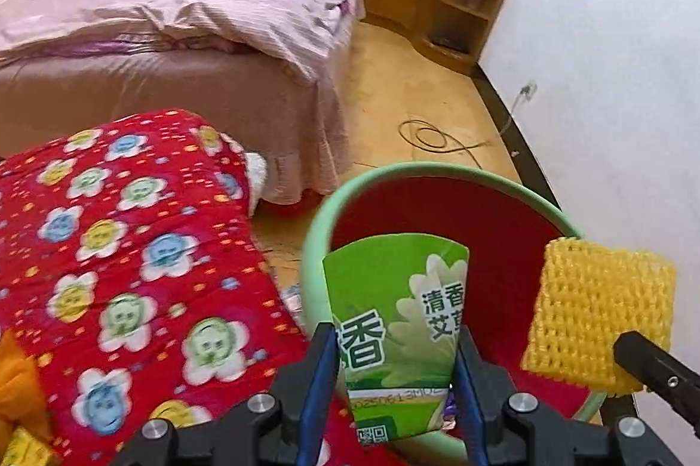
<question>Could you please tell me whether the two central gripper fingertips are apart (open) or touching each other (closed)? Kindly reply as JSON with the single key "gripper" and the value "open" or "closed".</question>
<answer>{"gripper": "open"}</answer>
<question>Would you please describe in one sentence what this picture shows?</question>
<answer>In a bedroom, black gripper fingers are around a piece of green packaging with Chinese writing over a green-rimmed bin with a red interior, with a yellow foam net to the right, a red flower-patterned blanket to the left and a bed behind.</answer>
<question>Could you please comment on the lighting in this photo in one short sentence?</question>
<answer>The scene is well lit, and the main objects are easy to see.</answer>
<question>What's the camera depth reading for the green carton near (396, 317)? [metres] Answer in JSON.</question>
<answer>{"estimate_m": 0.104}</answer>
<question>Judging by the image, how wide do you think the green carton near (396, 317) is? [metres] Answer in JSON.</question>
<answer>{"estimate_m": 0.036}</answer>
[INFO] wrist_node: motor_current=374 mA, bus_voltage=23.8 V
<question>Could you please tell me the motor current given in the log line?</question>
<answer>374 mA</answer>
